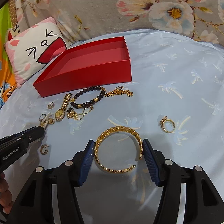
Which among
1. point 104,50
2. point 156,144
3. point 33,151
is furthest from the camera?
point 104,50

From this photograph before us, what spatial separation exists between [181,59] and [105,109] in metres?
0.275

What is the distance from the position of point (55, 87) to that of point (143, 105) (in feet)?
0.652

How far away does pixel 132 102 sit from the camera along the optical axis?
17.6 centimetres

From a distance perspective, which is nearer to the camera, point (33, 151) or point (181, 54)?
point (33, 151)

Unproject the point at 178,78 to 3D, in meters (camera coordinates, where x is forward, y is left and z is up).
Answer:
(0.197, -0.148, 0.077)

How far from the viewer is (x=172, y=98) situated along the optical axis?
0.543 feet

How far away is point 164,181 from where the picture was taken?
0.057 m

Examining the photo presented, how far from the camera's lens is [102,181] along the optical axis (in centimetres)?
10.7

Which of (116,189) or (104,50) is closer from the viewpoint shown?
(116,189)

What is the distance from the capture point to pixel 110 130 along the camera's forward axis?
0.139 meters

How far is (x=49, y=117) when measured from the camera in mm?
193

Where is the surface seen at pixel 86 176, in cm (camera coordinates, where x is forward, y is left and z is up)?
(7.9, 2.3, -5.5)

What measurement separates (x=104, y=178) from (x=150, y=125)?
9.4 centimetres

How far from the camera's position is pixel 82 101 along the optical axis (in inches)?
7.97

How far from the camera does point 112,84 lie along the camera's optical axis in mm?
216

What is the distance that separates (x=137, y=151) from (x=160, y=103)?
0.089 metres
